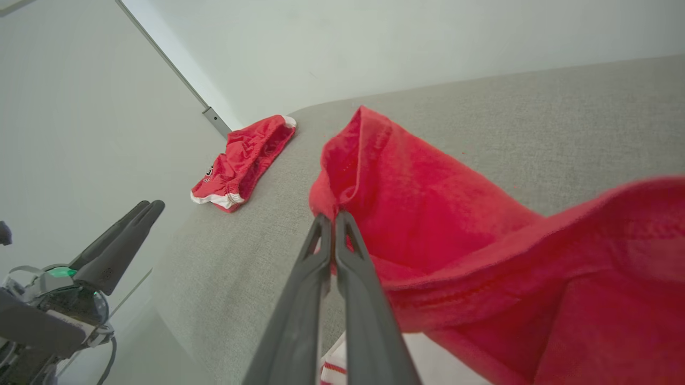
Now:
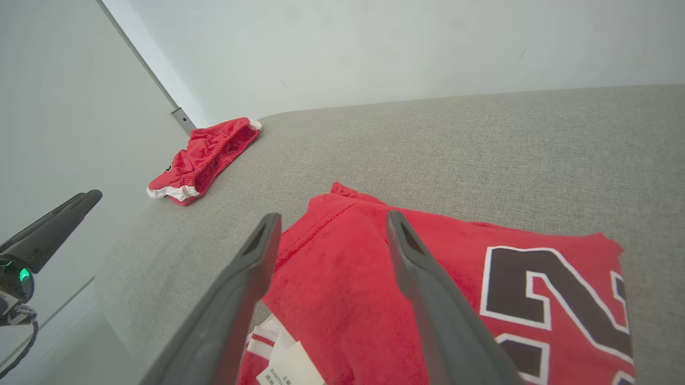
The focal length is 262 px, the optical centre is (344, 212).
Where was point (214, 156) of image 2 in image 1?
[253, 159]
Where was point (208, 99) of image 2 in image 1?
[236, 96]
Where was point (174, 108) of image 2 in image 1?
[205, 107]
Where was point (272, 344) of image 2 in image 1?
[343, 372]
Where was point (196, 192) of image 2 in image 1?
[240, 199]
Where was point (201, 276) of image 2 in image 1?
[257, 288]
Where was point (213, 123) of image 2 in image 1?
[242, 119]
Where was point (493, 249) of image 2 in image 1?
moved
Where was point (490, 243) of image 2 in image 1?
moved
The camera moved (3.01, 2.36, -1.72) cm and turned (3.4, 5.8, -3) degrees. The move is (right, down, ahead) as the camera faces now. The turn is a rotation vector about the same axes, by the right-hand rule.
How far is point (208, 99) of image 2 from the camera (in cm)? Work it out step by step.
In image 1: (236, 96)
Lens distortion: small
Without the rotation = (236, 96) rotated by (-3.4, -5.8, 3) degrees = (213, 103)
Disparity in x = 213 − 208 = 5 px, too small to triangulate
Estimated depth ≈ 101.6 cm
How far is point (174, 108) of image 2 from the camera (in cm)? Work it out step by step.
In image 1: (205, 107)
Lens distortion: small
Without the rotation = (205, 107) rotated by (-3.4, -5.8, 3) degrees = (178, 111)
Disparity in x = 178 − 174 = 4 px, too small to triangulate
Estimated depth ≈ 103.1 cm
